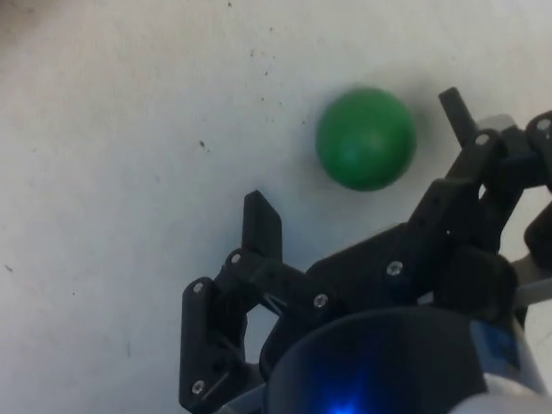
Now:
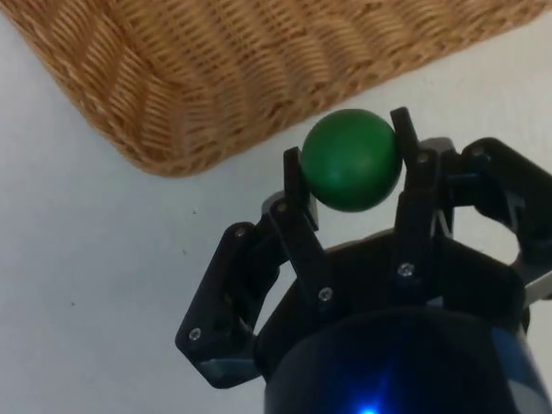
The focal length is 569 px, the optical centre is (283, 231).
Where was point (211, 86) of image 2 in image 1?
out of view
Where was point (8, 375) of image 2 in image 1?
out of view
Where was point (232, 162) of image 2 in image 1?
[8, 108]
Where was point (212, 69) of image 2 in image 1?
out of view
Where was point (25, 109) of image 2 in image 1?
out of view
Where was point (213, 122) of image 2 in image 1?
out of view
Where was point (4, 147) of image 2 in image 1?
out of view
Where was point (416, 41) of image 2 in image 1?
out of view
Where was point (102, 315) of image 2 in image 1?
out of view
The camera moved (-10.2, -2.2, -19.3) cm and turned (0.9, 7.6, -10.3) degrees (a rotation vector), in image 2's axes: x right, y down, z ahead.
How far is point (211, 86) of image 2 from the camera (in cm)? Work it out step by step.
Same point in image 1: out of view, so can't triangulate
Depth ~ 37.1 cm
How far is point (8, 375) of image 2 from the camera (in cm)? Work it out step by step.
Same point in image 1: out of view, so can't triangulate
Depth ~ 55.3 cm
